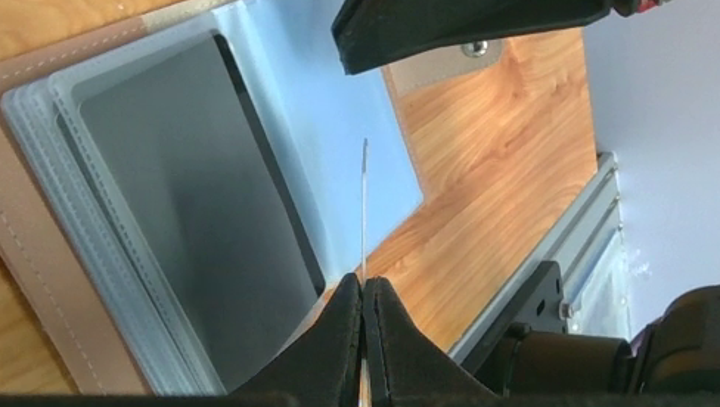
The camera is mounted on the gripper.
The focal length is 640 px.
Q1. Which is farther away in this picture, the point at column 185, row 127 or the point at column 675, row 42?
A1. I'd go with the point at column 675, row 42.

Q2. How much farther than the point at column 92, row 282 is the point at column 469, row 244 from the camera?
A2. 18.1 centimeters more distance.

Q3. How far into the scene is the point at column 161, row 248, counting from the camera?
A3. Roughly 15.0 centimeters.

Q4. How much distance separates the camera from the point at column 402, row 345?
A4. About 9.9 centimeters.

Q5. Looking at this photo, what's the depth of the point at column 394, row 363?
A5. About 9.2 centimeters.

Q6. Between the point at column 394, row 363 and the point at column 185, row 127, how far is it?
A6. Around 9.3 centimeters, point to point.

